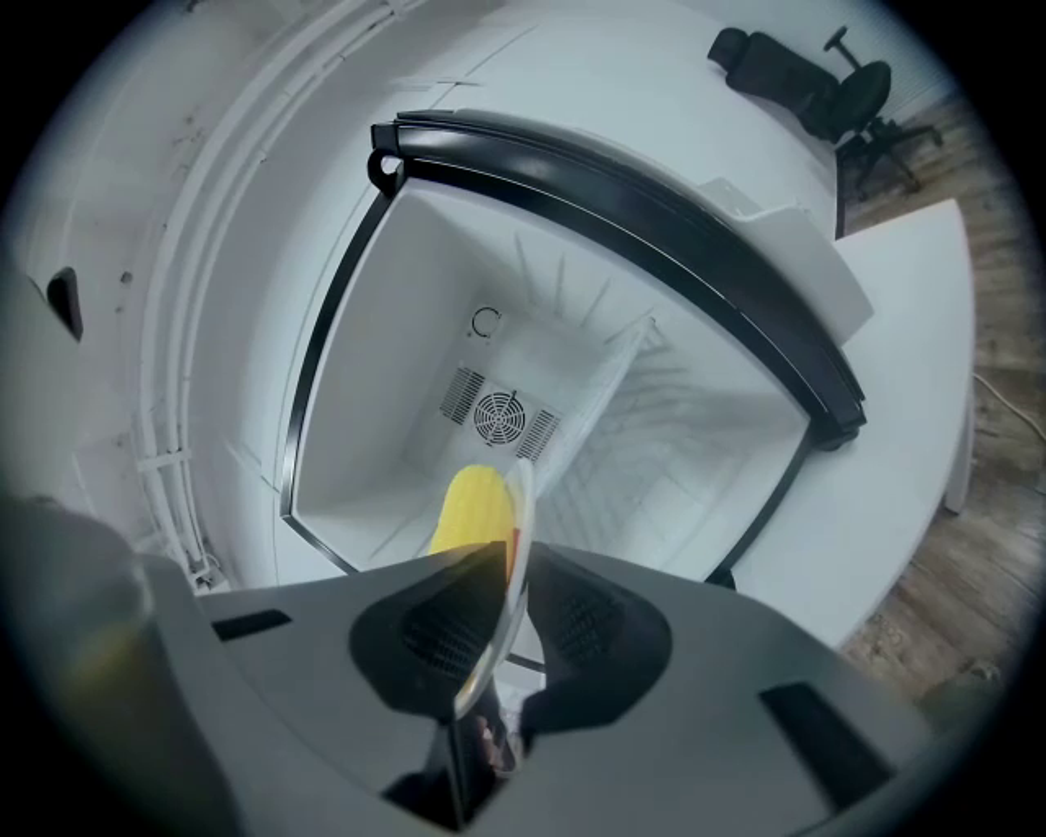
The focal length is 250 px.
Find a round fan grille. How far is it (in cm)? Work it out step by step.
Position in the image: (499, 417)
Edge pixels: (499, 393), (499, 443)
Span in pixels = 443 - 393 = 50 px
True span: about 8.1 cm
Depth = focal length * true span / span in pixels = 250 * 8.1 / 50 = 40.5 cm
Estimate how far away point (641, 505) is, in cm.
33.9
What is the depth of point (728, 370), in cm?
17.5
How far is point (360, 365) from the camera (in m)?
0.231
